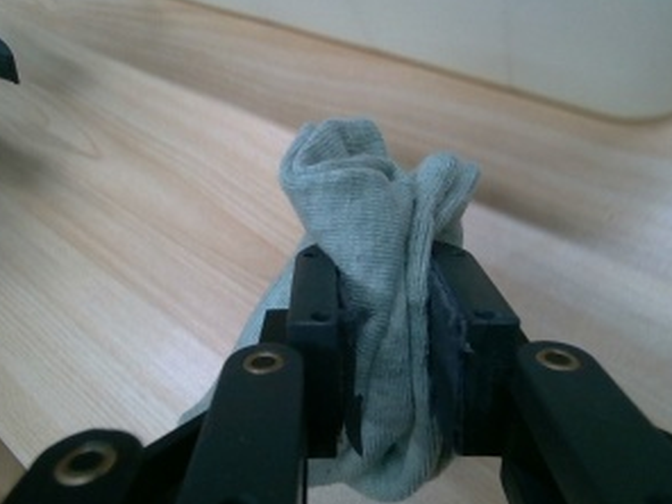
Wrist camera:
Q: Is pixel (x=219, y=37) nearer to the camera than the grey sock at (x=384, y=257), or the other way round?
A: The grey sock at (x=384, y=257)
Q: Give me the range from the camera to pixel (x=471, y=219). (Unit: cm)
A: 16.9 cm
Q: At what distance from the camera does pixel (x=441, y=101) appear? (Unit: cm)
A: 18.5 cm
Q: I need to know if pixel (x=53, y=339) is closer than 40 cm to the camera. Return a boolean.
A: True
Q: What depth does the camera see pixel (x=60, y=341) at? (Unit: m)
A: 0.215 m
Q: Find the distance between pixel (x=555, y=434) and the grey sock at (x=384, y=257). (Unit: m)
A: 0.039 m
